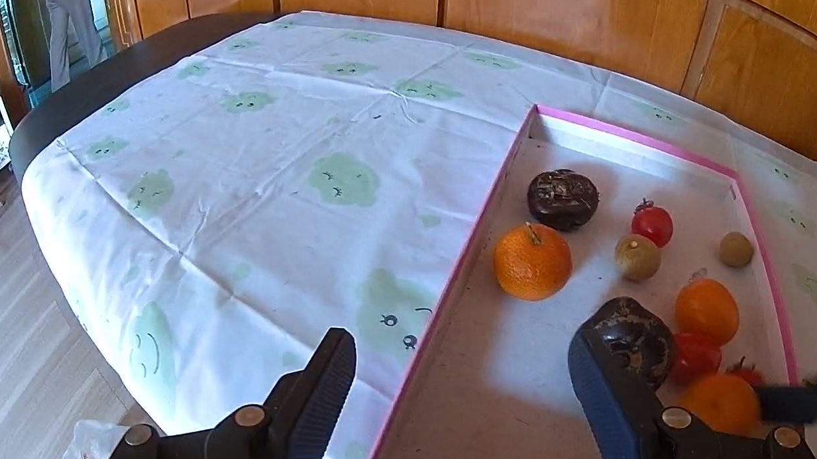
**Pushing the dark fruit at (562,199) from its left side in the image, would it travel toward the edge or the middle of the photo?**
the edge

**What sign is the orange fruit at (532,256)'s horizontal offset from centre if rightward counts as positive, positive or negative?**
positive

**If the image were rotated 180 degrees, which side would the dark fruit at (562,199) be on, left or right?**
left

